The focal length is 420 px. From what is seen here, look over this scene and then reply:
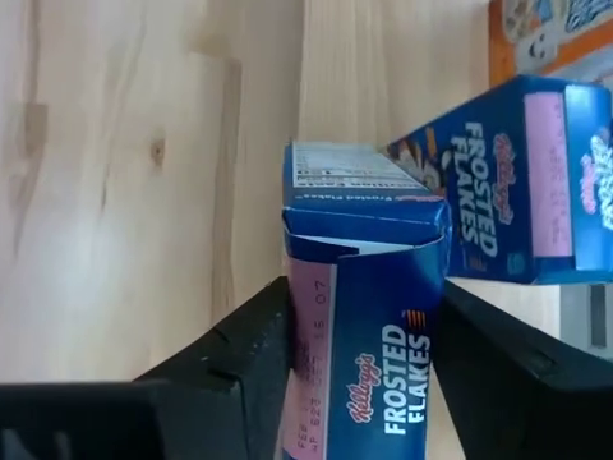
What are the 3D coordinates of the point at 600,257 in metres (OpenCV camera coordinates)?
(0.099, 0.009, 0.134)

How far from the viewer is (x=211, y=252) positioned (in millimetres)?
265

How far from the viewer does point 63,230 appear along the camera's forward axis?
0.803ft

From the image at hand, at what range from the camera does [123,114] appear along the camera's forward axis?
256mm

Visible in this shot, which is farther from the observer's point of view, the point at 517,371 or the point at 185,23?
the point at 185,23

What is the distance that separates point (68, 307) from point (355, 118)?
198 millimetres

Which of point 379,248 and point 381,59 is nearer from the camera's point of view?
point 379,248

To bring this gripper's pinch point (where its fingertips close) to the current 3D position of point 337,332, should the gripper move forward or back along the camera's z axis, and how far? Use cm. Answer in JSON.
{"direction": "back", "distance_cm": 1.9}

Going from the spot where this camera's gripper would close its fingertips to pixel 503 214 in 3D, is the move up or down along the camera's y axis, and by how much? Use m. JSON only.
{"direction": "up", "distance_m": 0.024}

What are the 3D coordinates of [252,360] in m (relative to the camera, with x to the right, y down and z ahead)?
(-0.008, 0.021, 0.066)

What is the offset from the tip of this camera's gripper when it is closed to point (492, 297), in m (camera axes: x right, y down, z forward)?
(0.105, 0.026, 0.159)

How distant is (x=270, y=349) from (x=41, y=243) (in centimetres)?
21.8

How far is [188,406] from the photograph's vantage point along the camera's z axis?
0.045 m

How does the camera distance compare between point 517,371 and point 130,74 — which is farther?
point 130,74

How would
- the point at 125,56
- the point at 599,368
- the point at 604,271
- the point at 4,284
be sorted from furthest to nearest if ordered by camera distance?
the point at 125,56 > the point at 4,284 > the point at 604,271 > the point at 599,368

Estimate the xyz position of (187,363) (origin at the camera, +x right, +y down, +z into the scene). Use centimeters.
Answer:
(-1.8, 2.0, 6.5)

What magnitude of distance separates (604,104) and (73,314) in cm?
27.4

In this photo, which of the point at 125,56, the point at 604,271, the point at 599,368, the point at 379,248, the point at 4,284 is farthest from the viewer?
the point at 125,56

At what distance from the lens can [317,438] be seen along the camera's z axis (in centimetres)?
9.6

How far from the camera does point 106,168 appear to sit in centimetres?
25.3

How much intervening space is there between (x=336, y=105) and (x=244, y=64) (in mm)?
75

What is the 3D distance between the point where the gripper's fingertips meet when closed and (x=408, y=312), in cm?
2.1

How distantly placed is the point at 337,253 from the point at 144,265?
0.198 meters

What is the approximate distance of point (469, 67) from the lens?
27.3cm

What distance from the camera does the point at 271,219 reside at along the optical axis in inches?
10.86

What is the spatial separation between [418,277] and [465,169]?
0.313 feet

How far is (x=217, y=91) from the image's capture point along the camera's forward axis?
27.2 centimetres
